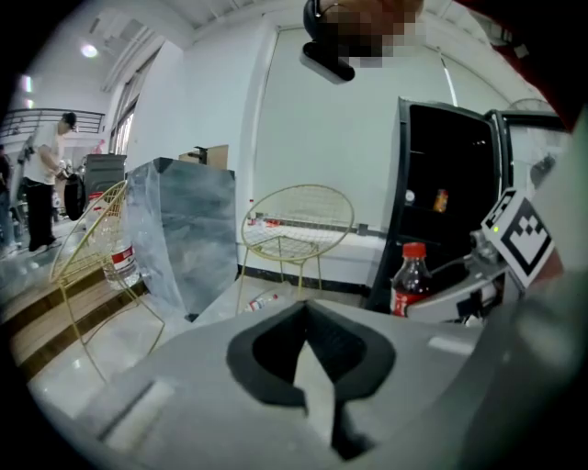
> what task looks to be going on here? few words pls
Possibly picking up a bottle with a gripper
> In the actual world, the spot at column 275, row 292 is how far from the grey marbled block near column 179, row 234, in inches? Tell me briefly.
That's roughly 27.0 in.
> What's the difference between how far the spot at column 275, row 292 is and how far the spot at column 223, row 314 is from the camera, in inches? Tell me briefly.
By about 9.4 in.
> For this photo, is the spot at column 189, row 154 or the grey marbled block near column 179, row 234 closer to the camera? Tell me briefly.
It looks like the grey marbled block near column 179, row 234 is nearer.
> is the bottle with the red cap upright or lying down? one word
Upright
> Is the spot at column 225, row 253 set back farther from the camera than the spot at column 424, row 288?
yes
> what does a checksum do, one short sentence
It's a small value computed from data that lets you detect whether the data was changed or corrupted.
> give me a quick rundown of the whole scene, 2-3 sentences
A wide-angle camera looks past a dark gripper into a bright room with white walls. There are yellow wire chairs, a grey marbled block, a dark open cabinet and a red-capped bottle of dark liquid, plus a black-and-white marker on the right. A person in a light top and dark trousers stands in the background on the left.
